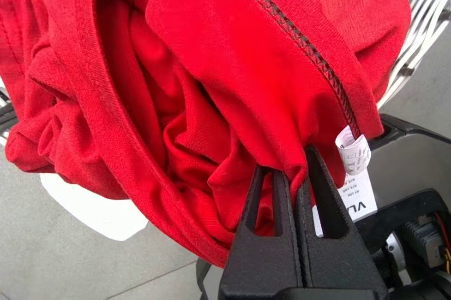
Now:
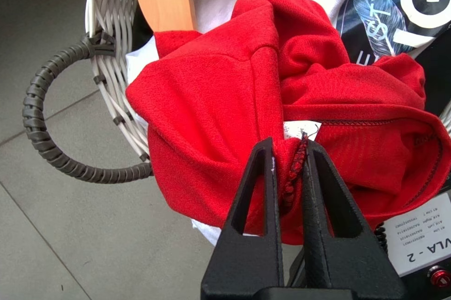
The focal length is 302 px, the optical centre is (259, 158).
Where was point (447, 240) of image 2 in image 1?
[360, 203]
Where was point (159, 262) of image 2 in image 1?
[63, 228]
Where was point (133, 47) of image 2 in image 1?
out of view
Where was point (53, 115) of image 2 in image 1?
out of view
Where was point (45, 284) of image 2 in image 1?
out of view
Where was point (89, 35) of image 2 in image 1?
out of view
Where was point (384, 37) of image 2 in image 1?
out of view
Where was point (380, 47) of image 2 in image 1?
out of view
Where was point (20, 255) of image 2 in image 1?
out of view
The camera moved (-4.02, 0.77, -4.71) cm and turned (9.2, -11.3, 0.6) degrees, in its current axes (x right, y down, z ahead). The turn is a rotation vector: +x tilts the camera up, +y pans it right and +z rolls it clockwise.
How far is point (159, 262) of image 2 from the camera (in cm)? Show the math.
Match in image 1: (63, 228)
Lens distortion: small
Without the rotation = (63, 228) rotated by (-9.2, 11.3, -0.6) degrees = (133, 273)
Shift in x = 133 − 159 = -26 px
Pixels from centre = 133 − 259 = -126 px
Depth = (focal length × move right − pixels from centre × move ahead) / shift = (302 × (-4.02) − (-126) × (-4.71)) / (-26) = (-1214.04 − 593.46) / (-26) = -1807.5 / (-26) = 69.5 cm
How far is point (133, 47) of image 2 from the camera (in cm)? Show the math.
Match in image 1: out of view, so can't triangulate
Estimated depth ≈ 28.4 cm
